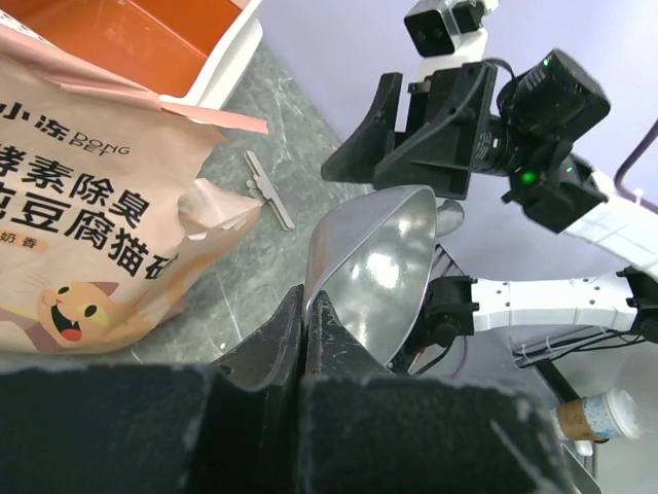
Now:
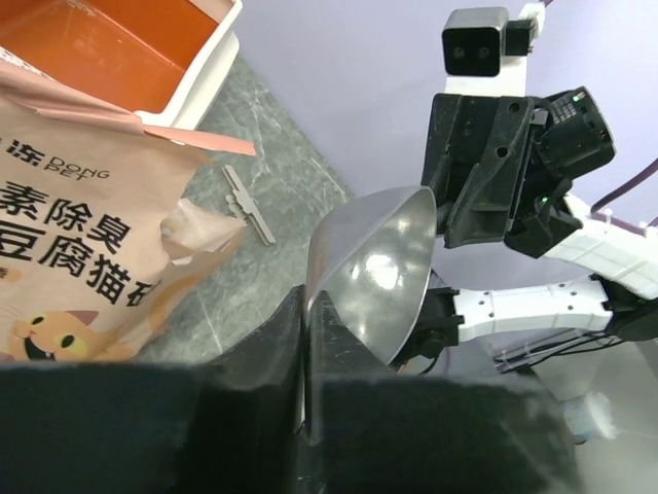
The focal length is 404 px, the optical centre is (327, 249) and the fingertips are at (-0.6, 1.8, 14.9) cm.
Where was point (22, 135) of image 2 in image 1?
[48, 110]
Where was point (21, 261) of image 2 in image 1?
[48, 233]
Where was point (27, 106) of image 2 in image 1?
[52, 81]
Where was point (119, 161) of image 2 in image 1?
[139, 137]
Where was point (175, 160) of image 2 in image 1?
[192, 138]
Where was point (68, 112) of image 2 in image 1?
[90, 88]
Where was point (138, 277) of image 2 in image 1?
[156, 251]
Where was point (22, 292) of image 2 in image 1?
[49, 262]
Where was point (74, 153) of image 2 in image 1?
[96, 129]
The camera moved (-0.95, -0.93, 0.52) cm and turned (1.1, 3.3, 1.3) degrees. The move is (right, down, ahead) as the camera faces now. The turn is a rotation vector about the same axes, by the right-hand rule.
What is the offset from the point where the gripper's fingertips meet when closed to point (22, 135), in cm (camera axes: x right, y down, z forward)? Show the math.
Same point in image 1: (48, 110)
Lens distortion: small
Corrected for the turn = (48, 110) rotated by (-1.1, -3.3, -1.3) degrees = (11, 120)
Disparity in y = 120 - 135 = -15 px
Pixels from centre = 120 - 249 = -129 px
Depth = (focal length * move down - pixels from centre * move ahead) / disparity = (404 * (-0.93) - (-129) * 0.52) / (-15) = (-375.72 - (-67.08)) / (-15) = -308.64 / (-15) = 20.6 cm
Right of the camera: about -15.8 cm
Down from the camera: about -5.9 cm
From the fingertips = (right, down, depth) - fingertips = (-15.8, -5.9, 20.6) - (-0.6, 1.8, 14.9) = (-15.2, -7.7, 5.7) cm
Between the fingers? no
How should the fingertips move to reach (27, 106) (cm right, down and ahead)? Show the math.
Same point in image 1: (52, 81)
Lens distortion: small
Corrected for the turn = (52, 81) rotated by (-1.1, -3.3, -1.3) degrees = (15, 90)
Disparity in y = 90 - 106 = -16 px
Pixels from centre = 90 - 249 = -159 px
Depth = (focal length * move down - pixels from centre * move ahead) / disparity = (404 * (-0.93) - (-159) * 0.52) / (-16) = (-375.72 - (-82.68)) / (-16) = -293.04 / (-16) = 18.3 cm
Right of the camera: about -13.8 cm
Down from the camera: about -6.6 cm
From the fingertips = (right, down, depth) - fingertips = (-13.8, -6.6, 18.3) - (-0.6, 1.8, 14.9) = (-13.2, -8.4, 3.4) cm
Between the fingers? no
